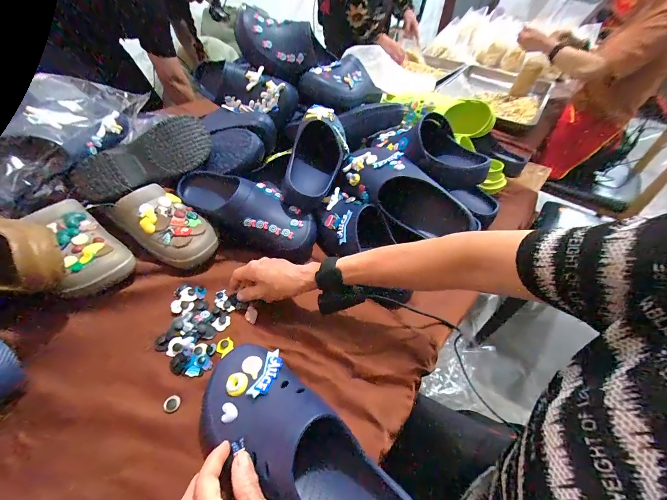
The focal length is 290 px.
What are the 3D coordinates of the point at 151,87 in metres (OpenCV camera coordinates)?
(-0.856, -0.763, 1.345)

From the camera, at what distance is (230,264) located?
1.745 ft

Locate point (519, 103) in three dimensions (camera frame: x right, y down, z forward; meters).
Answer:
(0.703, -0.553, 1.084)

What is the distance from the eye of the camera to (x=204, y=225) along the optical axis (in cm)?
52.2

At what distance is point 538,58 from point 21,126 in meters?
1.723

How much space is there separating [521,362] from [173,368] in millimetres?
1152

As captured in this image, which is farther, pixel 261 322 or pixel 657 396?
pixel 261 322

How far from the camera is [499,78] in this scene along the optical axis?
57.24 inches

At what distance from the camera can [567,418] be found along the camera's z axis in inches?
8.00

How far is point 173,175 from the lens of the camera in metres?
0.563

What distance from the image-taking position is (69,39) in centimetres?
114.8

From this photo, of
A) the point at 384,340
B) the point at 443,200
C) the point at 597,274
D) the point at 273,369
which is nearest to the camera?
the point at 597,274

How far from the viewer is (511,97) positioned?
1331 mm

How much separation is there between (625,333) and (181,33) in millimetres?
1611

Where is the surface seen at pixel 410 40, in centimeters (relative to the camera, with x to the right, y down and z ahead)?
(35.7, -97.7, 133.9)

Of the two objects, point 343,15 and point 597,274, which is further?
point 343,15

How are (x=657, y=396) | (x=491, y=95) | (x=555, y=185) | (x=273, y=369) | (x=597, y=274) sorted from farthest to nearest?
(x=491, y=95) > (x=555, y=185) > (x=273, y=369) > (x=597, y=274) > (x=657, y=396)

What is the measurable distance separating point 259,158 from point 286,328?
37.8 centimetres

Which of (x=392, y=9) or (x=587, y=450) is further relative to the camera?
(x=392, y=9)

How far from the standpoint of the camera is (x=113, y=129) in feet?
1.830

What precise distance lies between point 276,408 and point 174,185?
464mm

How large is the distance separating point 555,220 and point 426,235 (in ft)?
2.660

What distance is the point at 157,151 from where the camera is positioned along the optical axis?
55.4cm
